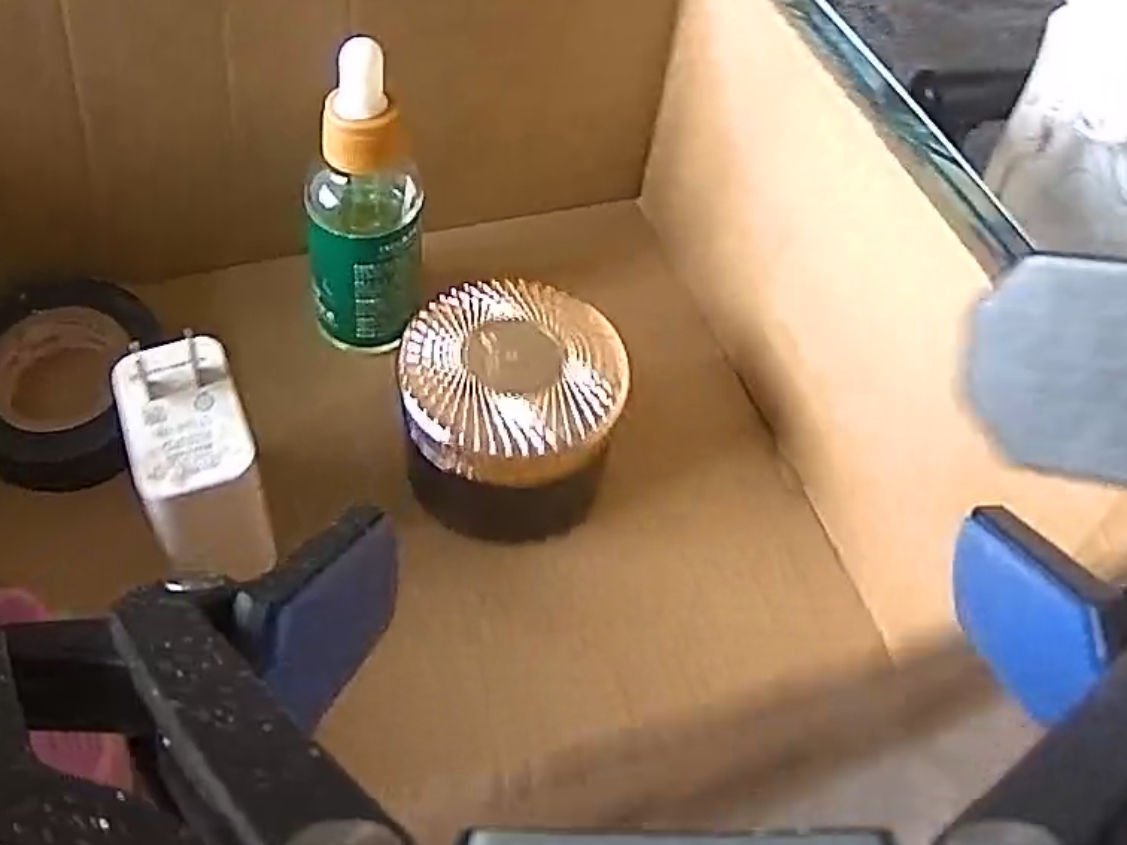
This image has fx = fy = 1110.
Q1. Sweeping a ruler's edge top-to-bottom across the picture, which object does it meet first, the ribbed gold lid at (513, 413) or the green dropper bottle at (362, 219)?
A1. the green dropper bottle

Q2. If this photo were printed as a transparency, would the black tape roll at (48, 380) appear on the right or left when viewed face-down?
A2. right

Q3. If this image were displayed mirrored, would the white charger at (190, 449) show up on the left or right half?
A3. right

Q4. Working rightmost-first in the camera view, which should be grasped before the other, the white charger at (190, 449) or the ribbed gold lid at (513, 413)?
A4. the ribbed gold lid

